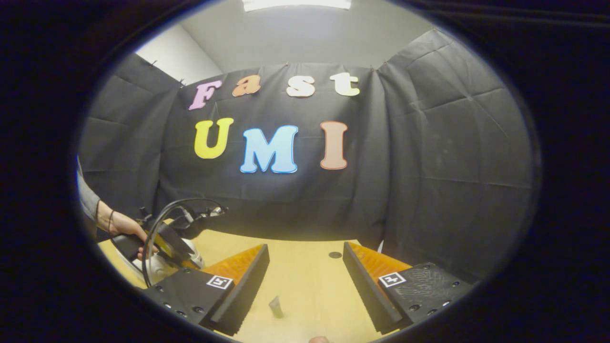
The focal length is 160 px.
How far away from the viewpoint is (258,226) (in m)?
0.786

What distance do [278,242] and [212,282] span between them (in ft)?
2.064

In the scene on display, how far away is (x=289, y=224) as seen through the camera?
2.604 feet

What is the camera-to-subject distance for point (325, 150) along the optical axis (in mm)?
759

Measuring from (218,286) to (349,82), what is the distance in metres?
1.046

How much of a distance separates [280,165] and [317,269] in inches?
21.92

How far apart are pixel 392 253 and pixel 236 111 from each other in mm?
1239

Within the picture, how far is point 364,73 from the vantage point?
684 mm

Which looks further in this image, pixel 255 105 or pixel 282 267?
pixel 255 105

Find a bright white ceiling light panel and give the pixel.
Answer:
(296, 0)

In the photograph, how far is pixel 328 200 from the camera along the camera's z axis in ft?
2.614

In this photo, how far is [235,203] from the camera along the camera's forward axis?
77.4cm

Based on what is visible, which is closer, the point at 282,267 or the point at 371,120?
the point at 282,267

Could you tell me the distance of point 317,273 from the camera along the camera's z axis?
440 mm

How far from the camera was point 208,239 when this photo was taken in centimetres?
56.6

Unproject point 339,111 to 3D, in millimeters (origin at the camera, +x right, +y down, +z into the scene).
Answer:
(194, -453, 730)

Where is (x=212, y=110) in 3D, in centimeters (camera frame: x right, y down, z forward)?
(-53.4, -51.3, 72.0)
